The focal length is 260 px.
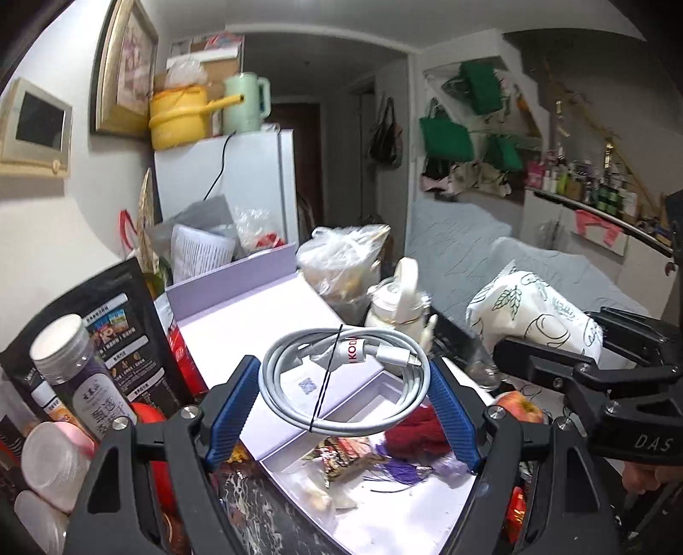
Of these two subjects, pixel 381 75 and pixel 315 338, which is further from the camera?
pixel 381 75

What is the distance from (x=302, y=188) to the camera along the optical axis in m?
3.627

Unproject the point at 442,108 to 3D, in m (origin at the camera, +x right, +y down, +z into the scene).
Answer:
(0.797, -1.407, 1.579)

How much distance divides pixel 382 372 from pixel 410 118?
190.2cm

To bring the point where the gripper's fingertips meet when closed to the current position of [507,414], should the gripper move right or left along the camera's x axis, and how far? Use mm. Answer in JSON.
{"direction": "right", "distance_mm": 55}

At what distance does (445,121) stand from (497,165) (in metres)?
0.744

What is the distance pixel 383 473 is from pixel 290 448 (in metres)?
0.123

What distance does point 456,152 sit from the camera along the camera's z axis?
158.9 cm

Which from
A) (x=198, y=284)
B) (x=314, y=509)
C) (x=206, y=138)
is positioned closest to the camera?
(x=314, y=509)

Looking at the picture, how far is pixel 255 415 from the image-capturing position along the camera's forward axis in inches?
10.92

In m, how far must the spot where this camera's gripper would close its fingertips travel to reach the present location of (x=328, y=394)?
0.219

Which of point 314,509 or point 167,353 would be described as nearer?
point 314,509

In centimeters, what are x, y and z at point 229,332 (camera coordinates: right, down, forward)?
(-15.5, 6.1, 33.9)

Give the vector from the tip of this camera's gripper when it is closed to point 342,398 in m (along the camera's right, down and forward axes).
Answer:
(0.003, 0.110, 0.194)

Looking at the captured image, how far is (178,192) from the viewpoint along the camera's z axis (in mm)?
734

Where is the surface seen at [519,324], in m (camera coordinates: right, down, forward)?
(0.081, 0.016, 0.098)

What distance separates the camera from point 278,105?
9.611ft

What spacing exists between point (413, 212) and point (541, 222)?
1020 mm

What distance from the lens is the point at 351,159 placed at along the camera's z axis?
3.015m

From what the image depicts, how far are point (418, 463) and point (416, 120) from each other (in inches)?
79.55

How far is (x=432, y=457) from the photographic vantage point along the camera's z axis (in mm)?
262

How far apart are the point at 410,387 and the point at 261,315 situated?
30.4cm

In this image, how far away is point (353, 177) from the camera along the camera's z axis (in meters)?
3.090

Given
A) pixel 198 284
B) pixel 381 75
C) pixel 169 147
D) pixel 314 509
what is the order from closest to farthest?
pixel 314 509
pixel 198 284
pixel 169 147
pixel 381 75

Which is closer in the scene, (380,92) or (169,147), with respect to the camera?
(169,147)

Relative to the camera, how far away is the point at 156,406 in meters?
0.244

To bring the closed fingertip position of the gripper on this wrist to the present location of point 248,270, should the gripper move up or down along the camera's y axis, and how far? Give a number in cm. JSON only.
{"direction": "up", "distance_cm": 6.2}
